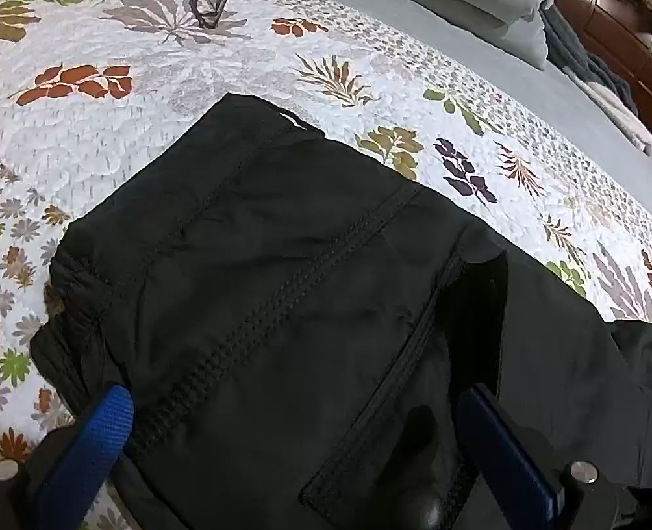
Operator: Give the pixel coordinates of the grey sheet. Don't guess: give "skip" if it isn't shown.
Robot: (553, 87)
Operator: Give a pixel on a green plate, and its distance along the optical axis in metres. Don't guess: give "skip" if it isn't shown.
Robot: skip
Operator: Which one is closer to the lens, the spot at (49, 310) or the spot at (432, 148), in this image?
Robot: The spot at (49, 310).
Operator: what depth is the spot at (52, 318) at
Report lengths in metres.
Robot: 0.115 m.
